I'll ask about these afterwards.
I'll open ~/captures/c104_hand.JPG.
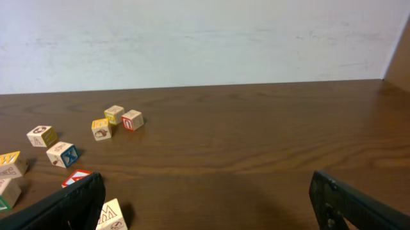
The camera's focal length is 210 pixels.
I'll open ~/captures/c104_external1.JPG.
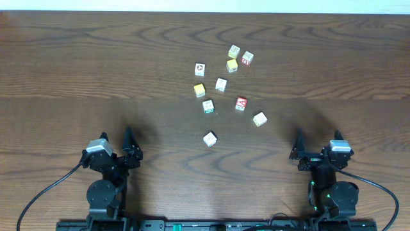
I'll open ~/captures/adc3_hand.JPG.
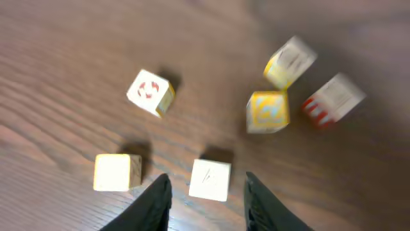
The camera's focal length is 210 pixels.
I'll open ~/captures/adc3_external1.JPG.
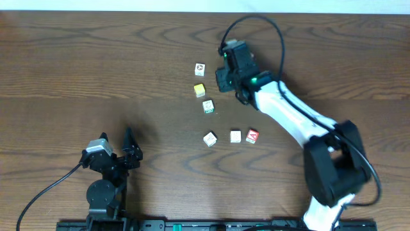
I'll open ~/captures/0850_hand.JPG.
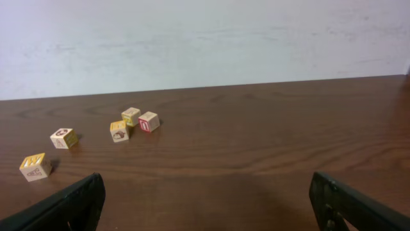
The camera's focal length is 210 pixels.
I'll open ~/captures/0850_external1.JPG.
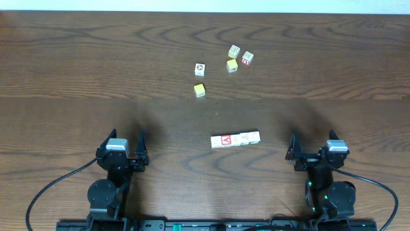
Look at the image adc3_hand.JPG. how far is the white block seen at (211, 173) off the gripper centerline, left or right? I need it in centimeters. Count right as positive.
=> 0.6
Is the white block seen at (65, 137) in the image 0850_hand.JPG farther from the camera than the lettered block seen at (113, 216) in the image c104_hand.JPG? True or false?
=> True.
